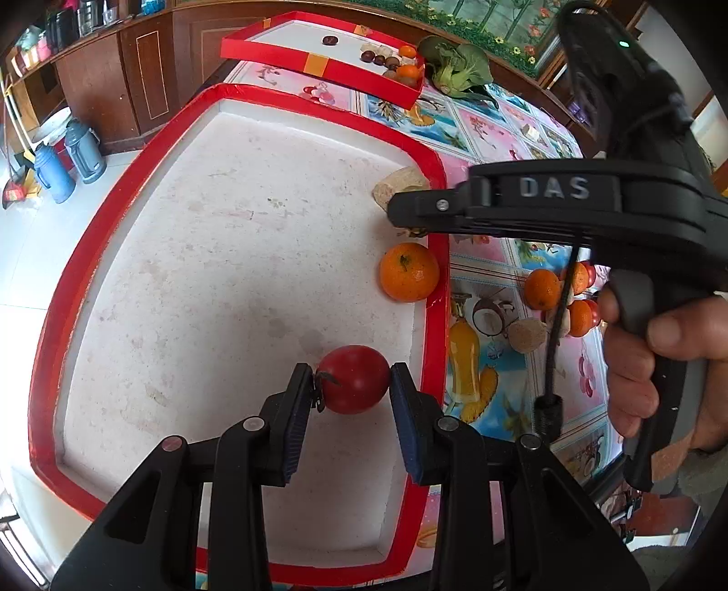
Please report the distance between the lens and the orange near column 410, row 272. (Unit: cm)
15 centimeters
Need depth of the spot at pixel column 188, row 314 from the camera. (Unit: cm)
13 centimeters
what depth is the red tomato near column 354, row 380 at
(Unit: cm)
11 centimeters
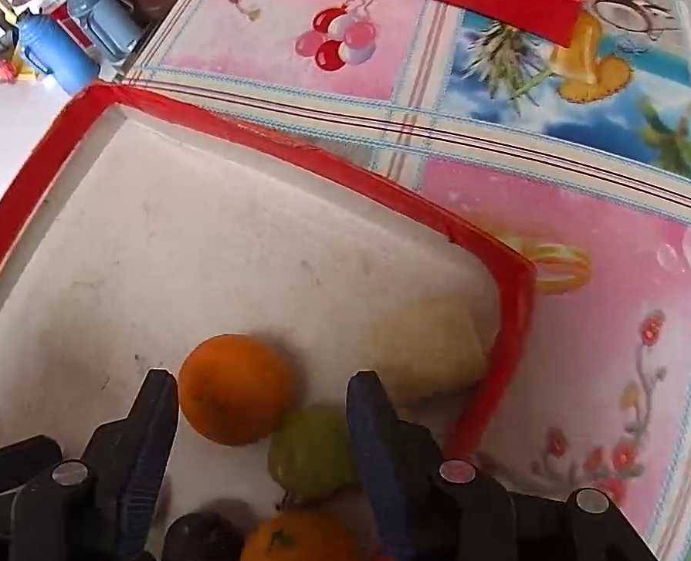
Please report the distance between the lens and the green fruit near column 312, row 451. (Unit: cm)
13 centimeters
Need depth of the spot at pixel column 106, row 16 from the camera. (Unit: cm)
115 centimeters
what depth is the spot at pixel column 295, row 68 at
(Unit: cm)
21 centimeters
